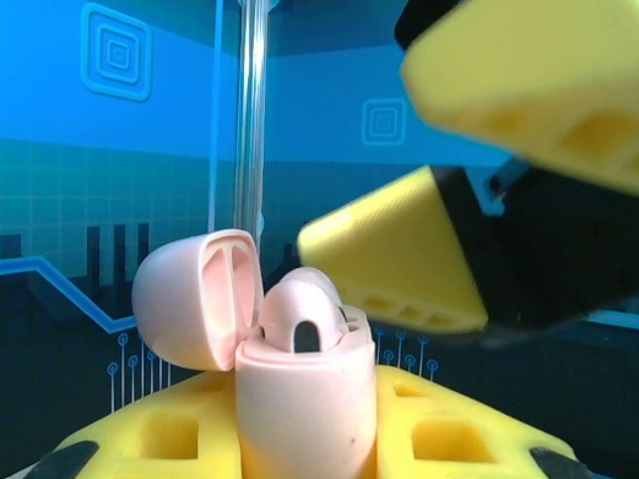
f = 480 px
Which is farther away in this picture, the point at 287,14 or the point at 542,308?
the point at 287,14
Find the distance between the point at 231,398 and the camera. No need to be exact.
3 in
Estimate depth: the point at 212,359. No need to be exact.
3 in
